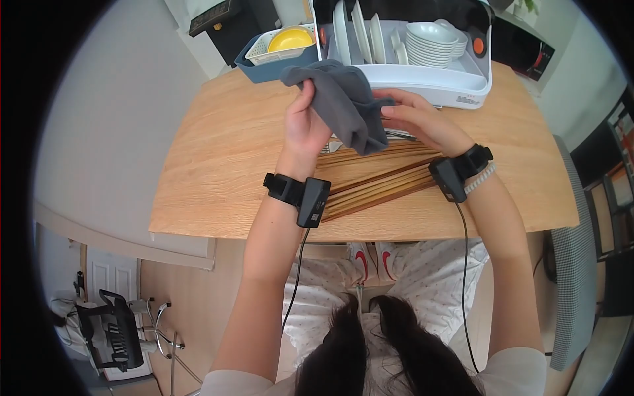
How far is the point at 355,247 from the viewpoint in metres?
0.847

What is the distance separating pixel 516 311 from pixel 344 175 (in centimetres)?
34.5

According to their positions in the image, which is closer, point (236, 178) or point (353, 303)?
point (236, 178)

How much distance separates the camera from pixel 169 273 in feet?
4.047

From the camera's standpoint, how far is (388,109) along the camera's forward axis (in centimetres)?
22.0

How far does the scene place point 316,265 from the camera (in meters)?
0.730

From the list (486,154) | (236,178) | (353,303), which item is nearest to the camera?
(486,154)

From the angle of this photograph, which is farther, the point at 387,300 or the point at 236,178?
the point at 387,300

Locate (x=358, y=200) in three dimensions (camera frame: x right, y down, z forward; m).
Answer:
(0.022, -0.018, 0.321)

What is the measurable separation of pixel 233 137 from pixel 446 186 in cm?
45.9

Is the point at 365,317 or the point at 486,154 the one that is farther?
the point at 365,317

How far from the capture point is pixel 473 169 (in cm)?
23.3

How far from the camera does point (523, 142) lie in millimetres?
308

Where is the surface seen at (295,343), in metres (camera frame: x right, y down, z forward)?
(-0.136, 0.362, 0.461)

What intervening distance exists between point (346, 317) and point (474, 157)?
0.415m

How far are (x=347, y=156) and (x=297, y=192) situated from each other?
4.78 inches

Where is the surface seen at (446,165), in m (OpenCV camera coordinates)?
(0.133, -0.061, 0.238)

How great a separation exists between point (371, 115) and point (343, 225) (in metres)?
0.171

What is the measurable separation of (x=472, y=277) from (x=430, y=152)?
0.340 metres

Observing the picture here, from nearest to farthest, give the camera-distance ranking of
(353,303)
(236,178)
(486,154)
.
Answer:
(486,154), (236,178), (353,303)

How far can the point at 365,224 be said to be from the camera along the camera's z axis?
0.314 metres

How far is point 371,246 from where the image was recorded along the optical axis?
86.9 centimetres

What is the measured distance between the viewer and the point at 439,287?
0.435m
